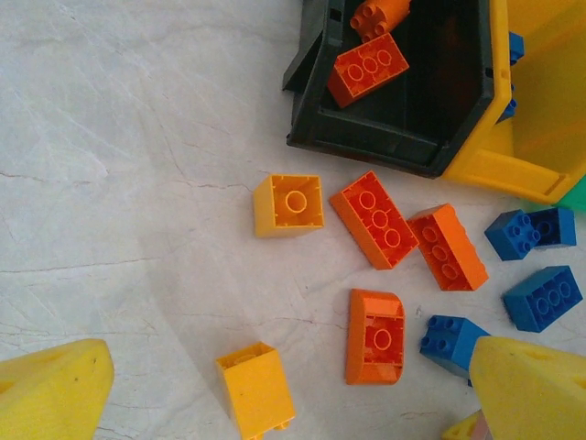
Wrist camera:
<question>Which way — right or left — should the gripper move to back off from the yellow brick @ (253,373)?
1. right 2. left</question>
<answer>1</answer>
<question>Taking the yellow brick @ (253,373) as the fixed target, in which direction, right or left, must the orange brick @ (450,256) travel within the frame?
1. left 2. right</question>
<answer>1</answer>
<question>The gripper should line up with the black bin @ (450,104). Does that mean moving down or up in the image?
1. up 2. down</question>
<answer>1</answer>
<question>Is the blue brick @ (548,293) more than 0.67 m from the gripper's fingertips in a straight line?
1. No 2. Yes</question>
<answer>1</answer>
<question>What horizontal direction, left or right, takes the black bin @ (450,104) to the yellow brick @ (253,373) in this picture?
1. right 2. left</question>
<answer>2</answer>
